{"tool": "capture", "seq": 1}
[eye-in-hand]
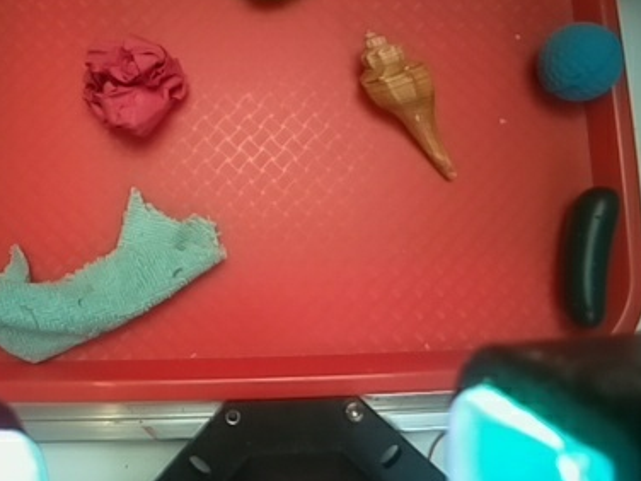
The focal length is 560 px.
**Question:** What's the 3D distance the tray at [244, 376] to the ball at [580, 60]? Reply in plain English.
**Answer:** The direct distance between the tray at [244, 376] and the ball at [580, 60] works out to 23.9 centimeters.

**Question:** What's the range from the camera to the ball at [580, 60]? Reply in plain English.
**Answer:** The camera sees the ball at [580, 60] at a depth of 30.2 centimeters.

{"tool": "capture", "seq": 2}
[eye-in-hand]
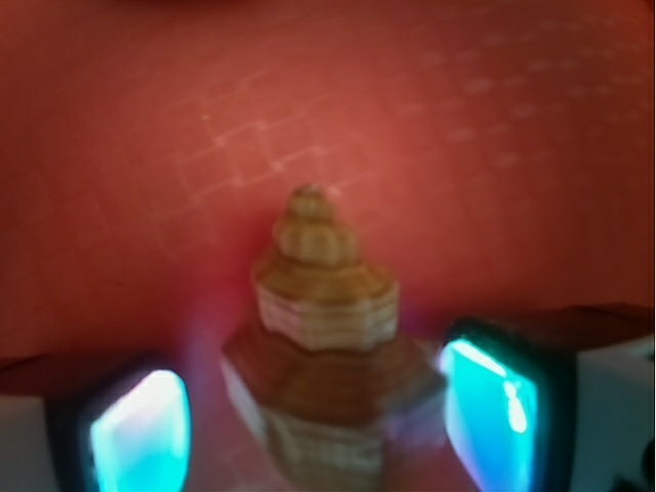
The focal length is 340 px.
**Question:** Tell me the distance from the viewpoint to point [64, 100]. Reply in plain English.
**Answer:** Measured from the camera, point [64, 100] is 7.5 centimeters away.

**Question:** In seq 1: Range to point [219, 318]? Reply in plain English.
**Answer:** The distance between the camera and point [219, 318] comes out to 29.0 centimeters.

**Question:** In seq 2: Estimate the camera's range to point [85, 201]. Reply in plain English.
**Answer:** By my estimate, point [85, 201] is 7.7 centimeters from the camera.

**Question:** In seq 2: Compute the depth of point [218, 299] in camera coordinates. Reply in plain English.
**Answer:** The z-distance from the camera to point [218, 299] is 8.1 centimeters.

